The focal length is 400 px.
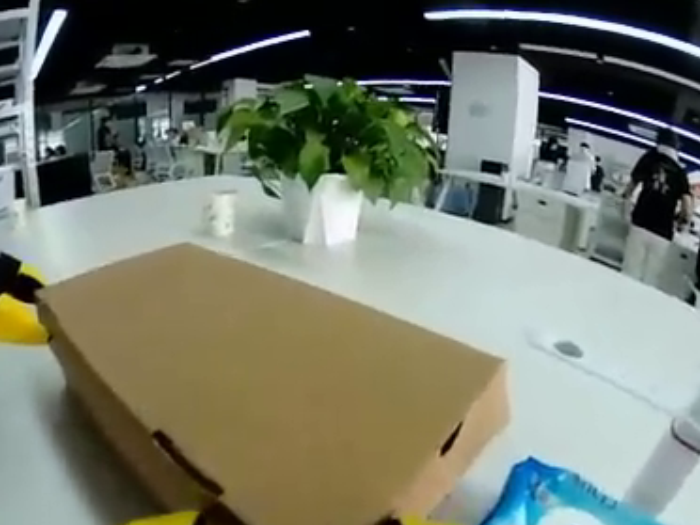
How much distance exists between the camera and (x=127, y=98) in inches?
216.20

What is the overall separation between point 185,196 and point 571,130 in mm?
6600

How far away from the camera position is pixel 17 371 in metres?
0.267

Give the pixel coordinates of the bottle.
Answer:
[674,443]

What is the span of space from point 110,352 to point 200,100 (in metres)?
7.141

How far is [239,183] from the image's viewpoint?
1.524 meters

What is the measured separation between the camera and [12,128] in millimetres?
1722

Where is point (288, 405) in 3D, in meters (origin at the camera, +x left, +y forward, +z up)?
(0.022, 0.135, -0.052)

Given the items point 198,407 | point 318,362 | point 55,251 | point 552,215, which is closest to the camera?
point 198,407

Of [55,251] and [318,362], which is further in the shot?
[55,251]

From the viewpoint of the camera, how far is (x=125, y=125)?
5538mm

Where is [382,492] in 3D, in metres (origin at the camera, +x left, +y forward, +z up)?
(-0.012, 0.103, -0.067)

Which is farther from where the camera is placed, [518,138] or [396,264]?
[518,138]

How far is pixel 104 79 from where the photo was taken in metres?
5.114

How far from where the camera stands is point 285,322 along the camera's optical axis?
19.3cm

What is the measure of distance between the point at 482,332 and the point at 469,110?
5561mm

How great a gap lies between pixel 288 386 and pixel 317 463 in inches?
1.61

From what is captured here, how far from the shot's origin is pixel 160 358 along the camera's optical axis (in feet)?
0.508
